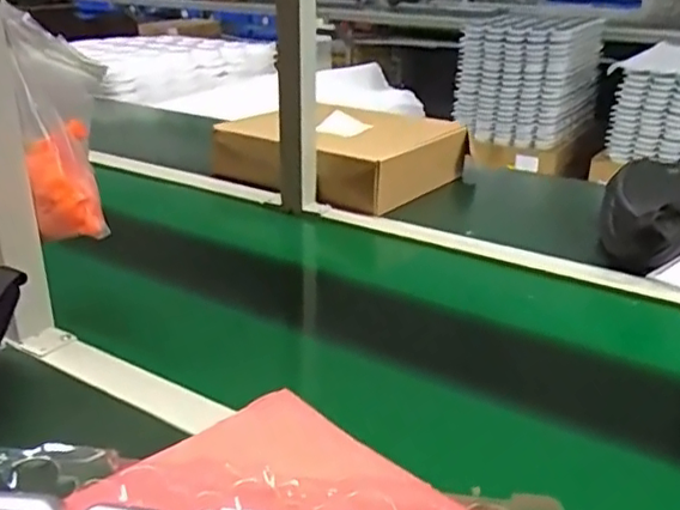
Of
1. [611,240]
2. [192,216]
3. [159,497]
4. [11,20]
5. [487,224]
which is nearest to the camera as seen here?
[159,497]

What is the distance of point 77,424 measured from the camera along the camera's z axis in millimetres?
579

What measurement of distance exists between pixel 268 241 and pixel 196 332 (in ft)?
0.587

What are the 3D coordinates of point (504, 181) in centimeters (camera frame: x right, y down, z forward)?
(27.8, -12.4, 117.1)

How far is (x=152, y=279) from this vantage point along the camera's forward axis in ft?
2.833

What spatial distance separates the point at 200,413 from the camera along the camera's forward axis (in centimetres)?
56.8

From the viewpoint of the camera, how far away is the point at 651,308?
2.485 ft

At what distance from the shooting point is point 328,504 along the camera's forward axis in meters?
0.408

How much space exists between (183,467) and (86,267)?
0.450 m

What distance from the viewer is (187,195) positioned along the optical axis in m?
1.068

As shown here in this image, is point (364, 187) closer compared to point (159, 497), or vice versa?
point (159, 497)

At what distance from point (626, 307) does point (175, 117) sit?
1231 millimetres

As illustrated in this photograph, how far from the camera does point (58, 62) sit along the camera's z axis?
66.9cm

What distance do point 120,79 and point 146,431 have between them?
1370 mm

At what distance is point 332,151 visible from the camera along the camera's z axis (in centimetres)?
101.9

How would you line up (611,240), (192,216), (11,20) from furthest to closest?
(192,216) → (611,240) → (11,20)

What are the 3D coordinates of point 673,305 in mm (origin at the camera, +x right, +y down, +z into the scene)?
(361, 55, 751)

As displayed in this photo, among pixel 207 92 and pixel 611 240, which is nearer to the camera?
pixel 611 240

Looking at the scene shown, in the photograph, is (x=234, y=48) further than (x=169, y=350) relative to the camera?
Yes

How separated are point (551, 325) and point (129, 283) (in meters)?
0.509

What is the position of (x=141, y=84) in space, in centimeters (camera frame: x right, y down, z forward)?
(-52.2, -45.0, 182.7)

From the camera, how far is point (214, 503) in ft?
1.329

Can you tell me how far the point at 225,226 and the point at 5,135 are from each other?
0.328m
